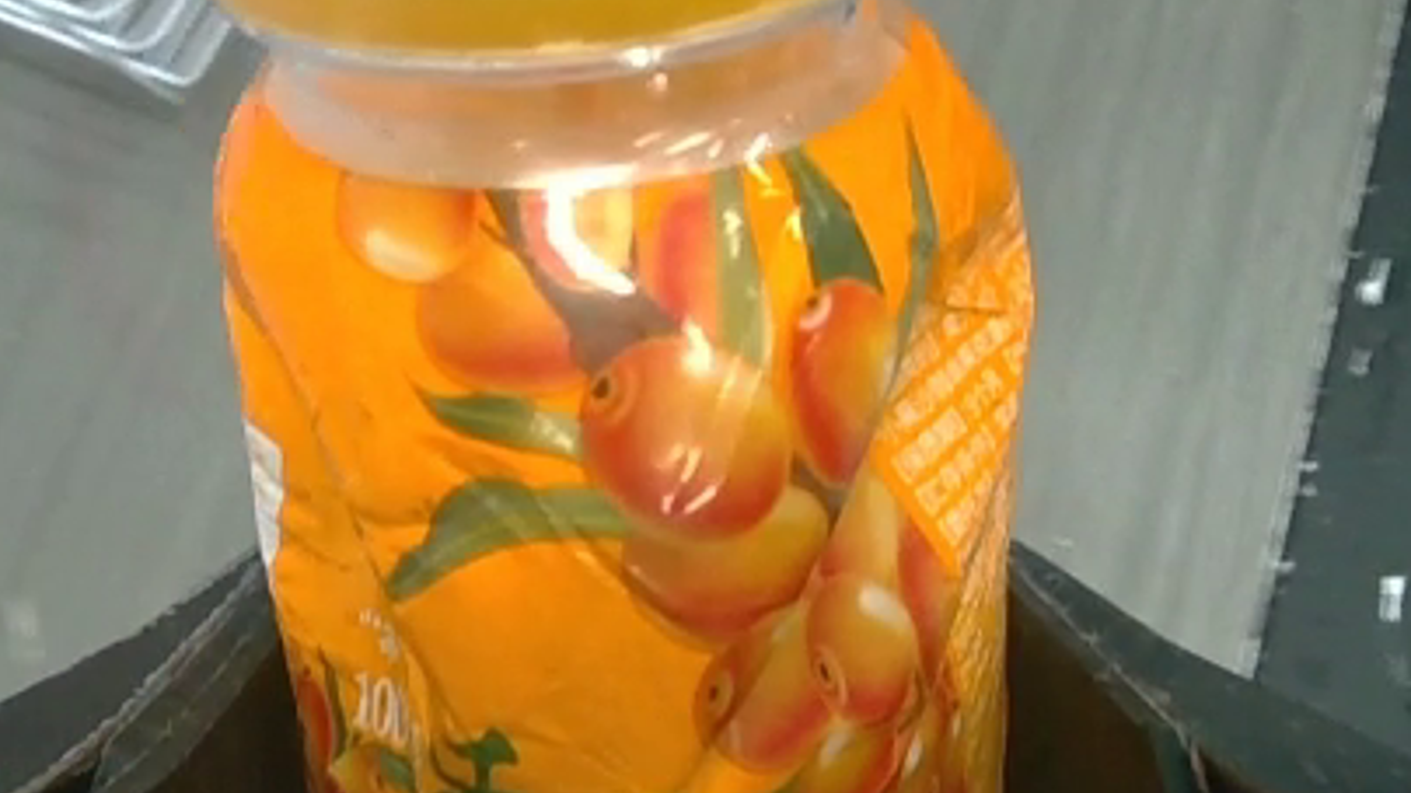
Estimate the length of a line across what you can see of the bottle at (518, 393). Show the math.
Real size ≈ 5.6 cm
Edge pixels: (244, 435), (1028, 317)
Size in the image = √((1028 − 244)² + (435 − 317)²) = 793 px
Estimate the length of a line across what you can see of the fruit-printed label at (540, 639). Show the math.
Real size ≈ 5.3 cm
Edge pixels: (291, 665), (999, 593)
Size in the image = √((999 − 291)² + (665 − 593)²) = 712 px
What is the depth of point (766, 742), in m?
0.091
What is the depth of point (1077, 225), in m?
0.434
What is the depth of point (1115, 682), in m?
0.102
